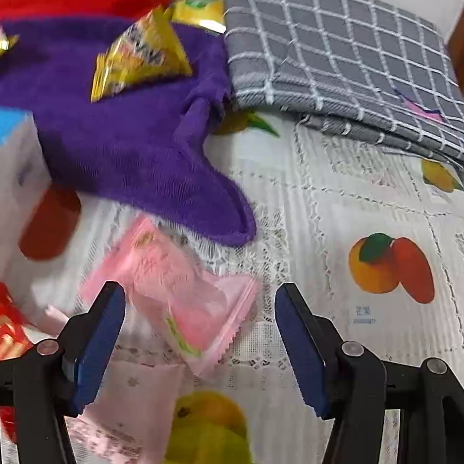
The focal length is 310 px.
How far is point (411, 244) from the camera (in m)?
0.187
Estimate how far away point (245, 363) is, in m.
0.130
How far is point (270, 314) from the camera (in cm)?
14.6
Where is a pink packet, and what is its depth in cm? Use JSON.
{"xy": [184, 321], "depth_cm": 12.9}
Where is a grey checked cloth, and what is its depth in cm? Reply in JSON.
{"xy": [335, 55], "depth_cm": 27.6}
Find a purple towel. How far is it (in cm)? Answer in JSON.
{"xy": [132, 146], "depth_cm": 15.4}
